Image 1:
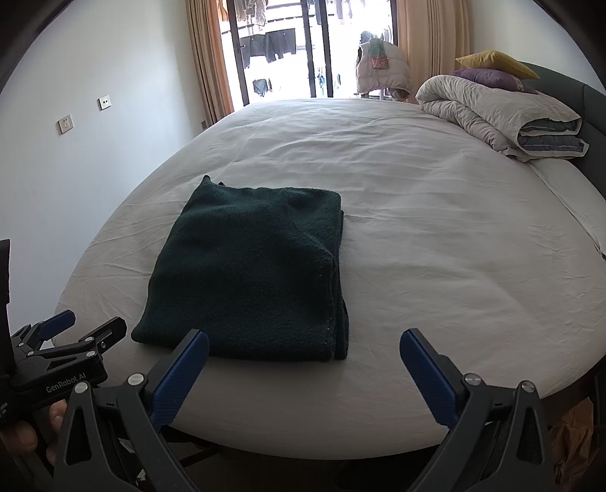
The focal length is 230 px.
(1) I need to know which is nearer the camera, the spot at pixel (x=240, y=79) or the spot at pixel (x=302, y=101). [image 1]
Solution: the spot at pixel (x=302, y=101)
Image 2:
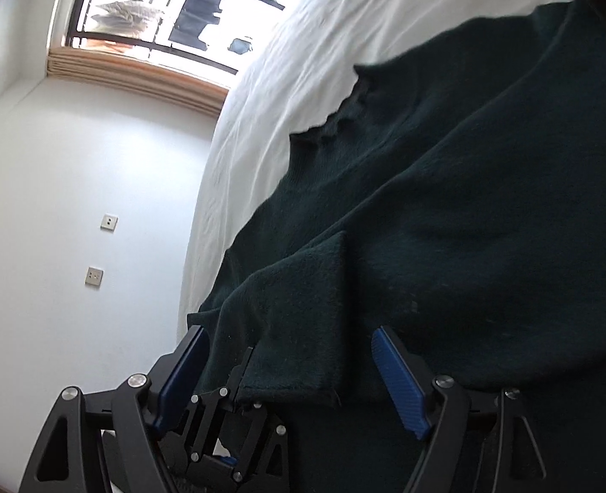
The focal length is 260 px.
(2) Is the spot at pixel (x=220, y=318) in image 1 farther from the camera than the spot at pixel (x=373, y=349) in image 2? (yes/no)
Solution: yes
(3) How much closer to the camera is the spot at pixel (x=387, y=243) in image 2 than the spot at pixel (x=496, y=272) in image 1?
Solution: 126mm
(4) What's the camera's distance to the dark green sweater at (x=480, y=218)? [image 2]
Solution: 87mm
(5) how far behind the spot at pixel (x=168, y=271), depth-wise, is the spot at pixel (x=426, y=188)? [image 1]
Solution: 159mm
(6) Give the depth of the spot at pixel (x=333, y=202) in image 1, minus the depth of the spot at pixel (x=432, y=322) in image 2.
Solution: 217mm
